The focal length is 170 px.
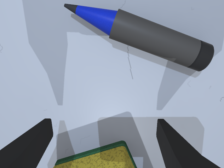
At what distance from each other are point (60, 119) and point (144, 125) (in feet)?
0.224

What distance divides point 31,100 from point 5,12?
6.4 cm

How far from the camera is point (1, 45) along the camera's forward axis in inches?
4.99

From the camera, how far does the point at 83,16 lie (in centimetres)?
10.4

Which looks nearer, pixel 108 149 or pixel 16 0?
pixel 16 0

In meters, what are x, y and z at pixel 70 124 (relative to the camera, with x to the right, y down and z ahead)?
(-0.034, 0.033, 0.143)

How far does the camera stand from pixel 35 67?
0.426ft

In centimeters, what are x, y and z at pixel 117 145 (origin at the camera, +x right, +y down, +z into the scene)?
(0.5, 4.9, 13.9)

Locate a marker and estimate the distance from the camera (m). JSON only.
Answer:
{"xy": [148, 36], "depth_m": 0.099}

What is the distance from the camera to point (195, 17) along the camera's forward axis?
0.110 meters

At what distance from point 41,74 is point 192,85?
0.368 feet

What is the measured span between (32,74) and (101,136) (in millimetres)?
73

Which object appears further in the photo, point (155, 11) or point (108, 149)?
point (108, 149)

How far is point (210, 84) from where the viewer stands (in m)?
0.123

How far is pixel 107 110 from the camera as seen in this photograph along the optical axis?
5.36 inches

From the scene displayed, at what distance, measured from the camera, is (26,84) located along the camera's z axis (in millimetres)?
135

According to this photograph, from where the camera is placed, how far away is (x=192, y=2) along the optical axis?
0.353 feet
